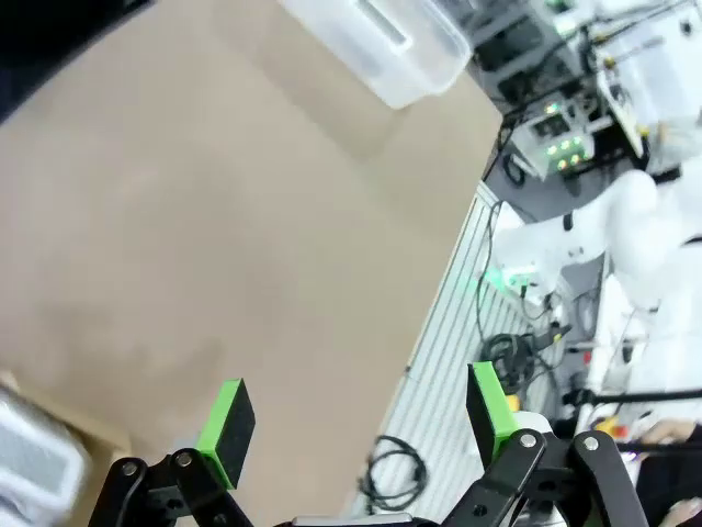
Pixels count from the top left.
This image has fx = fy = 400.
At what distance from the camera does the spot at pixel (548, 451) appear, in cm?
Close to 8.8 centimetres.
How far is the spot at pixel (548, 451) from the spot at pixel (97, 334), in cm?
About 39.8 centimetres apart.
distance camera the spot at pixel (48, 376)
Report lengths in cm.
It's 30.1 centimetres away.
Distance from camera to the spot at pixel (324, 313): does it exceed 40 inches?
no
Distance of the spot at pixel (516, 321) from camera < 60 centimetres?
no
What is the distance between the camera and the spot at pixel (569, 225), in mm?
It's 746 millimetres away.
